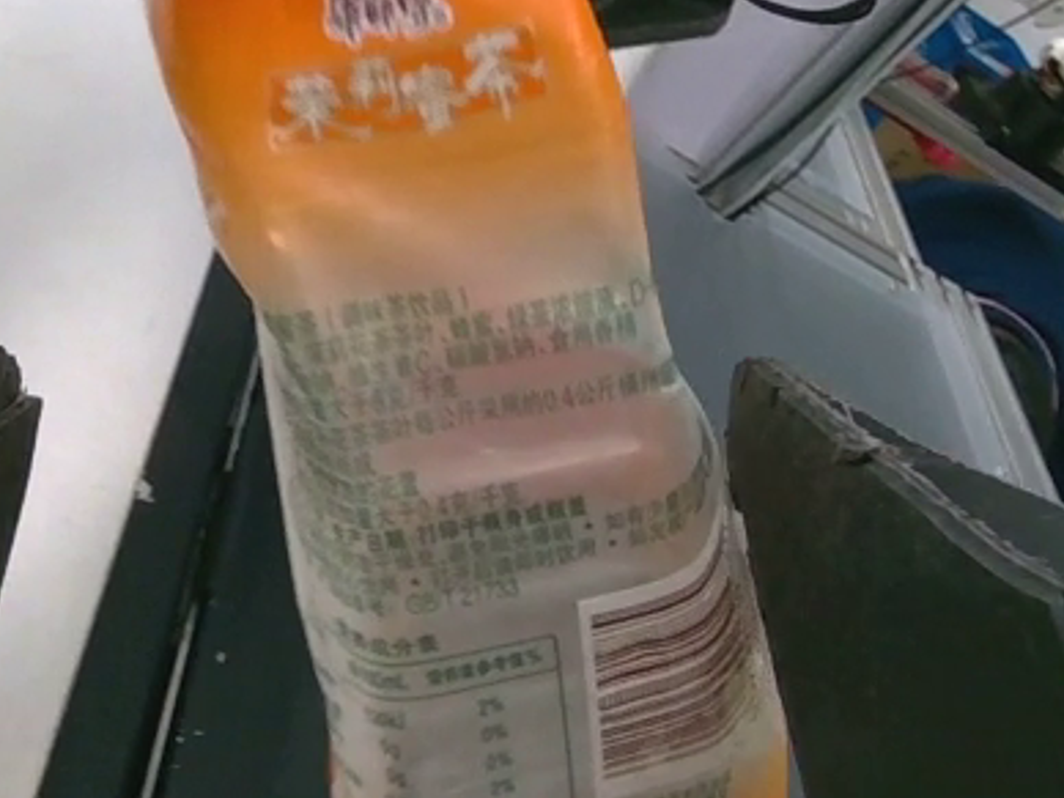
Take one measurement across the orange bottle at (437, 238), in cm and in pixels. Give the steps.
Physical size ≈ 3.7 cm
Edge pixels: (242, 282), (638, 194)
Apparent size = √((638 − 242)² + (282 − 194)²) = 406 px
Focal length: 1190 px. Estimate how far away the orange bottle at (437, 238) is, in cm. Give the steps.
Distance = focal length × physical size / apparent size = 1190 × 3.7 / 406 = 10.8 cm
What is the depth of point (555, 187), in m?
0.104
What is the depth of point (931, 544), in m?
0.088
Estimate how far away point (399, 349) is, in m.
0.108
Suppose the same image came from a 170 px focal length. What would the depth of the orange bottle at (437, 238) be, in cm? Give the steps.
Distance = focal length × physical size / apparent size = 170 × 3.7 / 406 = 1.5 cm
